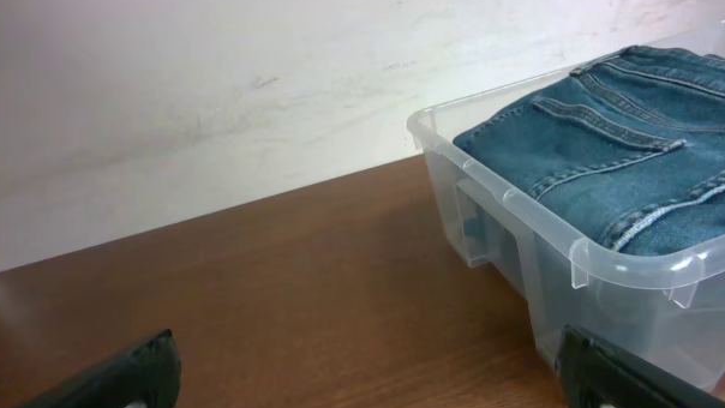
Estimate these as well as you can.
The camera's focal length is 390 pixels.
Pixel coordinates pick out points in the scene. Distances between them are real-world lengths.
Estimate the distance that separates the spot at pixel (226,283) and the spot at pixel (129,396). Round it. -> 15 inches
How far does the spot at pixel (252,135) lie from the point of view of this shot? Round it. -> 23 inches
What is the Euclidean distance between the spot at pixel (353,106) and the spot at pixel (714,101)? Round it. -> 17 inches
